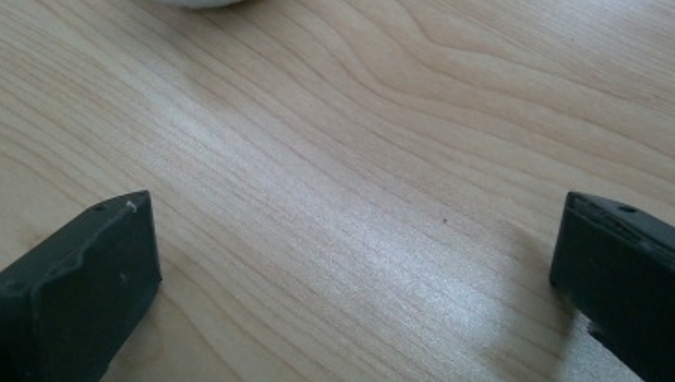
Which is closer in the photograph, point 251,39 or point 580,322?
point 580,322

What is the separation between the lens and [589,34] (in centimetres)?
13.6

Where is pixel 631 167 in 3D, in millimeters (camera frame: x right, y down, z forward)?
(81, -7, 114)

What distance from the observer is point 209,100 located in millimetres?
119

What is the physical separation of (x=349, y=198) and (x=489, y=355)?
0.161ft

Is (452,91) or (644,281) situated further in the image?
(452,91)

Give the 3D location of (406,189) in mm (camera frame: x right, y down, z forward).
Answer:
(18, -1, 109)

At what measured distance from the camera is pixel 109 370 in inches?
3.46

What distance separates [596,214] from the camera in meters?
0.076

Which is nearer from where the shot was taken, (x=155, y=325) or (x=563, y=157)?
(x=155, y=325)

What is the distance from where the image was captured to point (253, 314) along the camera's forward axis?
0.094 meters

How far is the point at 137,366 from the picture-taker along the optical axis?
0.290ft

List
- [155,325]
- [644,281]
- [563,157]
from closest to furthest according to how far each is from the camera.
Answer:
[644,281], [155,325], [563,157]

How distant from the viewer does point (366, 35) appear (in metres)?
0.132

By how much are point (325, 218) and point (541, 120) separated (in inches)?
2.78

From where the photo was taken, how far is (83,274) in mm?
60

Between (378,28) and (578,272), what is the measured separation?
94 mm

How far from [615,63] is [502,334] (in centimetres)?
9.6

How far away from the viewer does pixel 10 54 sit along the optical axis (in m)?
0.124

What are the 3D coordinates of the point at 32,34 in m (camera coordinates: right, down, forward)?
(-0.103, -0.053, 0.128)

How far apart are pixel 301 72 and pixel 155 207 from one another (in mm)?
59

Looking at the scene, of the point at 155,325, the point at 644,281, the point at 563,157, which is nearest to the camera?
the point at 644,281

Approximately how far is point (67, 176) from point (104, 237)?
2.20 inches
